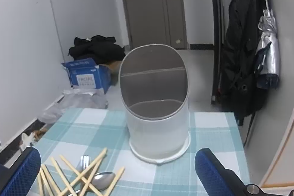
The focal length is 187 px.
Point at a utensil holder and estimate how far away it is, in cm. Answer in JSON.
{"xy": [157, 127], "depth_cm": 28.1}
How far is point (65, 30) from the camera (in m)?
1.474
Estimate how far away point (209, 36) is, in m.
2.224
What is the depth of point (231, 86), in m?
0.538
